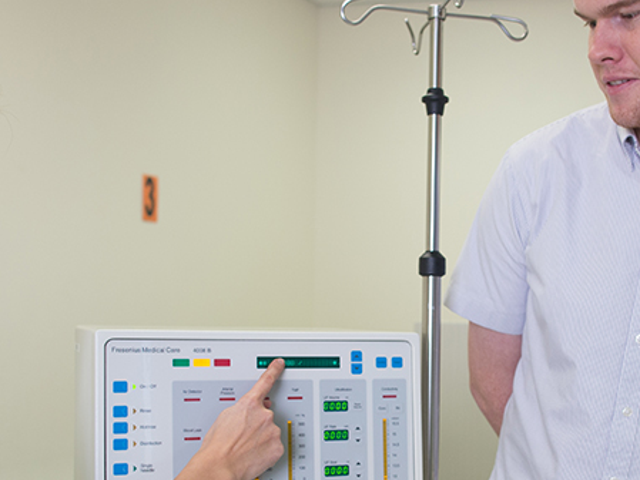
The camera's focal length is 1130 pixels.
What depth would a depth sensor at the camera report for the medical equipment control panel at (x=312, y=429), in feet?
5.3
